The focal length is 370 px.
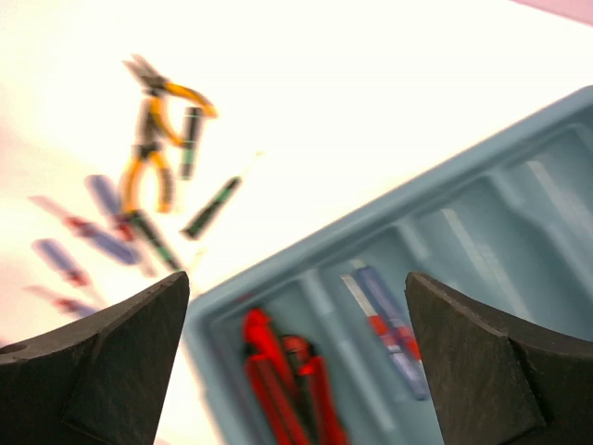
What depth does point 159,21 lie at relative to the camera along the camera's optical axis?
1.721ft

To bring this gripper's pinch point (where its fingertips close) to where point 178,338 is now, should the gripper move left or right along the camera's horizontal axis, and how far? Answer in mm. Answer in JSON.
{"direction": "left", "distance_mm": 45}

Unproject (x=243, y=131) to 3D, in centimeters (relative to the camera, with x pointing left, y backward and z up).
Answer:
(7.7, -48.3, 12.4)

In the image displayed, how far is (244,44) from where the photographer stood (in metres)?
0.510

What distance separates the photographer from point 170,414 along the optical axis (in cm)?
41.8

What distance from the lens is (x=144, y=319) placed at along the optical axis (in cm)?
10.7

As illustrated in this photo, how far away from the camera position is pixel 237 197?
1.526 feet

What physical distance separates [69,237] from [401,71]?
489 mm

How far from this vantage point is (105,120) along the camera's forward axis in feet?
1.629

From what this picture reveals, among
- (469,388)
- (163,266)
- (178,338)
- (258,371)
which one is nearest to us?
(469,388)

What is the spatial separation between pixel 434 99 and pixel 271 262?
0.312 meters

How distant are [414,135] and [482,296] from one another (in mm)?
213

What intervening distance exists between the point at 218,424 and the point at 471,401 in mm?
296

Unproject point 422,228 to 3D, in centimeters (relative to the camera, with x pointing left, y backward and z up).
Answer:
(-14.1, -42.2, -0.4)

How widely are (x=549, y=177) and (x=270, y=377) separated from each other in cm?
38.7

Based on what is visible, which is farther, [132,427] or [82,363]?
[132,427]

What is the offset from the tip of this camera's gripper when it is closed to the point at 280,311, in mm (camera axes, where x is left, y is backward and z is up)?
(22, -274, -77)

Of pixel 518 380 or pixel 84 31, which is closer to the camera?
pixel 518 380

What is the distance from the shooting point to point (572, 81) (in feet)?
1.547

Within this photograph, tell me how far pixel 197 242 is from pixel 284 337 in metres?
0.161

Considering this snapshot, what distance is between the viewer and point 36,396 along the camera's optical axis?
0.209 feet

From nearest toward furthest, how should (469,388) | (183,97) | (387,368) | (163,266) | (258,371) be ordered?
(469,388), (258,371), (387,368), (163,266), (183,97)

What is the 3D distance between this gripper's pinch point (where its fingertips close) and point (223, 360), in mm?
250

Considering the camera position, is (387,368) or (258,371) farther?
(387,368)

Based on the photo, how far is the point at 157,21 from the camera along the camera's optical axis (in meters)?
0.525

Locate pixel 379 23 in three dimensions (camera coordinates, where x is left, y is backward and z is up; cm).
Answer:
(-10.9, -50.5, 28.1)

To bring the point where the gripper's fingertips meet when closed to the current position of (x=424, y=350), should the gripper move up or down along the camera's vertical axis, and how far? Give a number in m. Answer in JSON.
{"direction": "down", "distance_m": 0.021}
